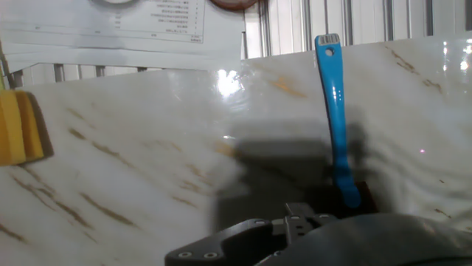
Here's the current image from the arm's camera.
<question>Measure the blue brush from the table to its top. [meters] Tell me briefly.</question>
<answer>I'd say 0.026m.</answer>
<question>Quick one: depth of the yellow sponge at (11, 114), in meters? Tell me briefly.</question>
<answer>The camera is 0.325m from the yellow sponge at (11, 114).</answer>
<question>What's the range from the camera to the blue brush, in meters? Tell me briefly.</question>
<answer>I'd say 0.360m.</answer>
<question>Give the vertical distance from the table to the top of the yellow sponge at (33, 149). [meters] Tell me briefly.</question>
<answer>Its top is 0.031m up.</answer>
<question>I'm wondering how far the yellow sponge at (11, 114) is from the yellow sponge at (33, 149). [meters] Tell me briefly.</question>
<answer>Just about 0.040m.</answer>
